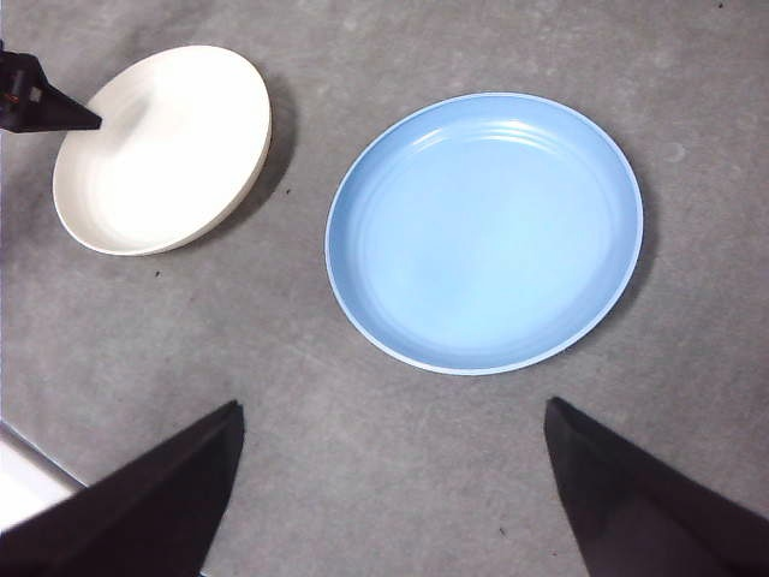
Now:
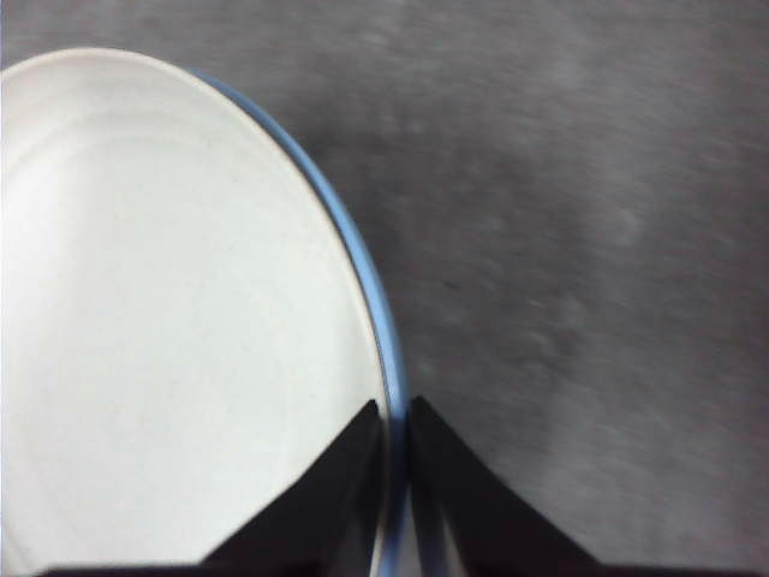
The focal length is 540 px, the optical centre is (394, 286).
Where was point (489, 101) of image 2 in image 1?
[605, 64]
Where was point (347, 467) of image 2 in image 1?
on the gripper
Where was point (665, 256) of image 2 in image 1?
[696, 174]
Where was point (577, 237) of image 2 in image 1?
[643, 154]
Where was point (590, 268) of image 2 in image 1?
[647, 173]
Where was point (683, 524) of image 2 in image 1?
[667, 321]
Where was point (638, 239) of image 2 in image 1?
[682, 161]
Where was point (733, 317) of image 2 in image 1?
[730, 215]
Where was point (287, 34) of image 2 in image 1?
out of view
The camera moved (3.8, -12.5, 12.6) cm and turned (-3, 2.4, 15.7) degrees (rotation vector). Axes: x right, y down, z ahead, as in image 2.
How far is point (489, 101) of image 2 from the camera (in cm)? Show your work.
Same point in image 1: (605, 64)
Lens distortion: small
Corrected for the turn = (605, 64) rotated by (3, -2.4, -15.7) degrees = (512, -13)
Parallax in y = -13 − 101 = -114 px
Pixels from centre = -13 − 286 = -299 px
Depth = (focal length × move down − pixels from centre × move ahead) ÷ parallax = (540 × (-12.5) − (-299) × 12.6) ÷ (-114) = (-6750 − (-3767.4)) ÷ (-114) = -2982.6 ÷ (-114) = 26.2 cm
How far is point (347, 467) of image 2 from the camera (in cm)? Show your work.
Same point in image 1: it moves with the camera, so can't triangulate
Depth ≈ 9.0 cm
